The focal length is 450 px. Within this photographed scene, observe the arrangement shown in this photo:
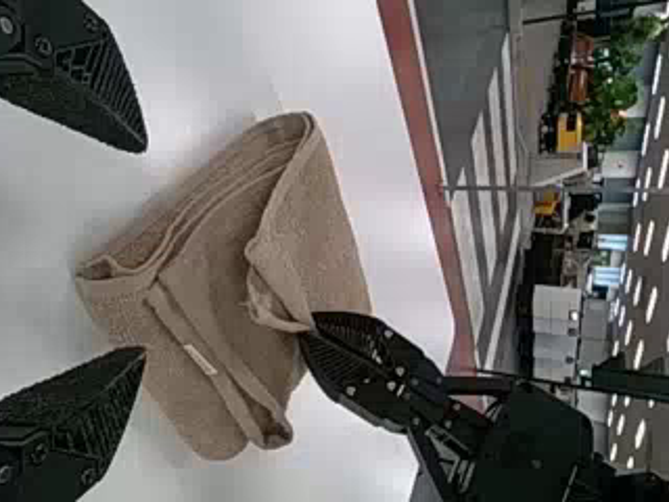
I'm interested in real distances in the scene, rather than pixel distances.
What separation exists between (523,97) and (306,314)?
7.705 m

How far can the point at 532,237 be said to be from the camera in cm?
869.9

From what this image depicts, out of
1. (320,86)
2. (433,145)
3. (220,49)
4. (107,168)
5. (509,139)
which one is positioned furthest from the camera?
(509,139)

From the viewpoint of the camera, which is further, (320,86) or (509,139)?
(509,139)

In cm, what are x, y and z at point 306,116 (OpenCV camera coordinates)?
(-2.1, -10.1, 33.9)

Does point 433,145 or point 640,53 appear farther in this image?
point 640,53

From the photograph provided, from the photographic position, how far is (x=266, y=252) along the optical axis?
0.956 feet

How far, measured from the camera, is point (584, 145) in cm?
759.2

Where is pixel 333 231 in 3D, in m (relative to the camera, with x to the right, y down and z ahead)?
(-0.001, -0.016, 0.368)

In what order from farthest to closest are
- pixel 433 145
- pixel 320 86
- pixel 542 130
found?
pixel 542 130, pixel 433 145, pixel 320 86

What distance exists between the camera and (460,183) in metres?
4.188

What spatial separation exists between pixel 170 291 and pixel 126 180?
0.232 feet

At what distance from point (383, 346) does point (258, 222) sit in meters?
0.120

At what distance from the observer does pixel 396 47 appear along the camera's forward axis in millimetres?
2692

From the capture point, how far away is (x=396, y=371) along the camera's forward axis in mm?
307

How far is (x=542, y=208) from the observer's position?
27.335ft

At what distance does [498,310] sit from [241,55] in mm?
6634

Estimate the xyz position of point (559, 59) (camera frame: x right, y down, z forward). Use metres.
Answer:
(4.669, -3.984, 9.513)

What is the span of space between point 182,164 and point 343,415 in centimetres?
35.4

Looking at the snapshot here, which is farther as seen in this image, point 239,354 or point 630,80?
point 630,80

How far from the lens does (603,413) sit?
8.589m

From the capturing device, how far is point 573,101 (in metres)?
9.348

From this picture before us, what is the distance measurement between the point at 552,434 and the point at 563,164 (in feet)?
24.766
